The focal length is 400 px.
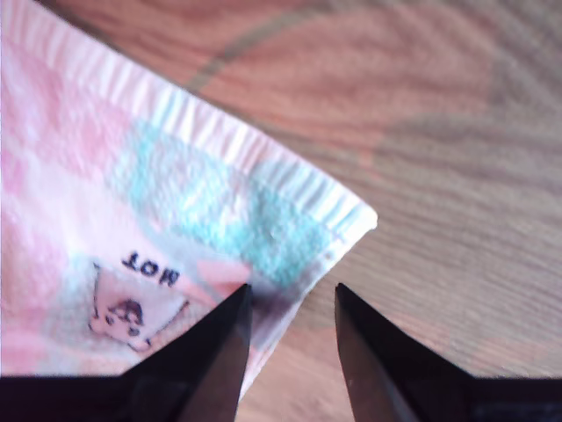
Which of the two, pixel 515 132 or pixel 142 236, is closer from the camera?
pixel 515 132

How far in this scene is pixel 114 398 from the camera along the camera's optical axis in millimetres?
53

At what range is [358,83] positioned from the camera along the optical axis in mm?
115

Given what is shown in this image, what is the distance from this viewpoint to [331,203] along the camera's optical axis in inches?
5.00

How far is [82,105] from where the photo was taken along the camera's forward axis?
126 millimetres

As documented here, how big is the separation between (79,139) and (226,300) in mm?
72

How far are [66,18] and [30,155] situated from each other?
0.046 metres

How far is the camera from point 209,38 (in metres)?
0.116

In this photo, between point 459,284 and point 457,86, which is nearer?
point 457,86

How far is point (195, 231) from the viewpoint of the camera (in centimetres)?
13.6

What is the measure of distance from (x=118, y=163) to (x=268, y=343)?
3.29 inches

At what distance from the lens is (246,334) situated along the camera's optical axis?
0.383 feet

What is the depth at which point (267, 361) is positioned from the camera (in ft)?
0.521

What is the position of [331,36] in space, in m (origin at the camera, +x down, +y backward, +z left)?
(-0.049, -0.112, -0.012)

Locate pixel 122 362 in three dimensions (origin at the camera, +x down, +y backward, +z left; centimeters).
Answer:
(6.0, -16.0, 6.6)

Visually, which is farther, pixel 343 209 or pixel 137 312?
pixel 137 312

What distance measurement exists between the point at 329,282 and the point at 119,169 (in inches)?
3.19
